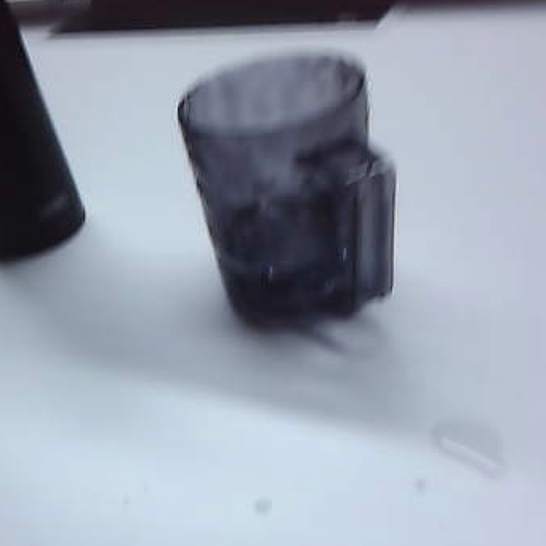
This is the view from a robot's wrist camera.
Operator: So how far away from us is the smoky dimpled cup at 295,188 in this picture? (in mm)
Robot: 282 millimetres
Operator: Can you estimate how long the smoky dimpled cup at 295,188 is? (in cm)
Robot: 11.7 centimetres
